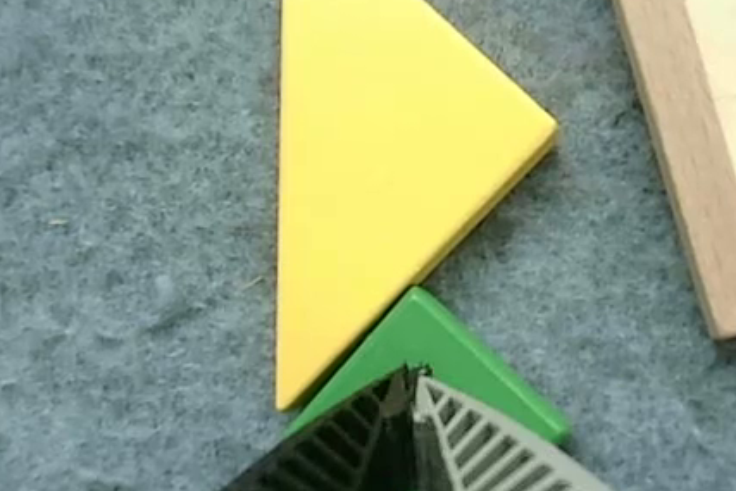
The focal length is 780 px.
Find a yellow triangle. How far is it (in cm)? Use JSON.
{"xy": [407, 135], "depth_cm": 13.7}
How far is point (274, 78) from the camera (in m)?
0.15
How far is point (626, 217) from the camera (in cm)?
13.8
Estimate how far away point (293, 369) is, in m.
0.14
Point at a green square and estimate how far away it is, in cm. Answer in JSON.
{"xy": [419, 333], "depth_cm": 13.3}
